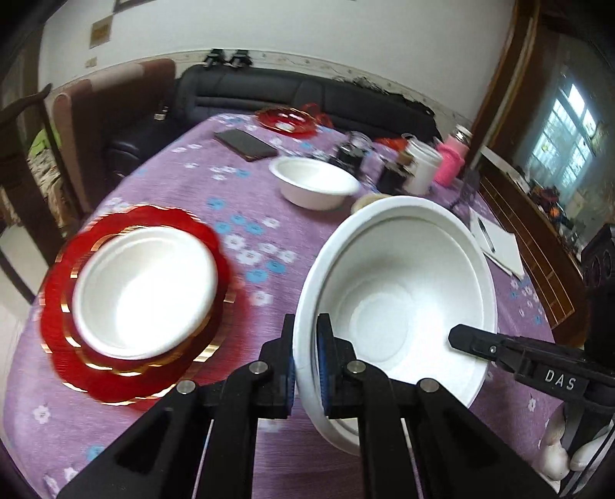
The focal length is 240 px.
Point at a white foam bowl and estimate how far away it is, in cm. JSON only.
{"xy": [327, 182], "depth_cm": 37.1}
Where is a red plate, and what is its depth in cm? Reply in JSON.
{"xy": [291, 122], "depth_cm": 58.7}
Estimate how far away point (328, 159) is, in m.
0.460
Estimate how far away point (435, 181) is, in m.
0.573
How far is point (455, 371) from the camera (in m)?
0.133
